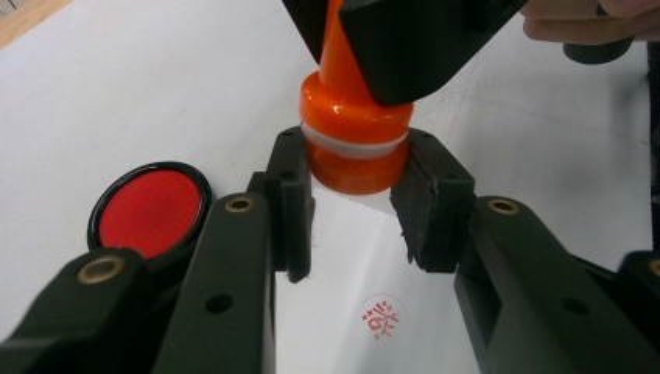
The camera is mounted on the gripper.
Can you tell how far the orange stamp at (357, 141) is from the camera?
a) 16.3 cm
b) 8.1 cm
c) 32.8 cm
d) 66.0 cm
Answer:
b
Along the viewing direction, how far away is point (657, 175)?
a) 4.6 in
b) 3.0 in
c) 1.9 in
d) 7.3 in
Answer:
d
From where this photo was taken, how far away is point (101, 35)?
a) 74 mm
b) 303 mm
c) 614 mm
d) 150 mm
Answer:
b
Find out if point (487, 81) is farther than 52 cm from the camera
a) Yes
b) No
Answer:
b
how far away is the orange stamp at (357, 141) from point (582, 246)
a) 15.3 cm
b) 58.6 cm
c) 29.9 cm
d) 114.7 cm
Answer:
a
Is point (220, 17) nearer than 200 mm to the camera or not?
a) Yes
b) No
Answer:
b
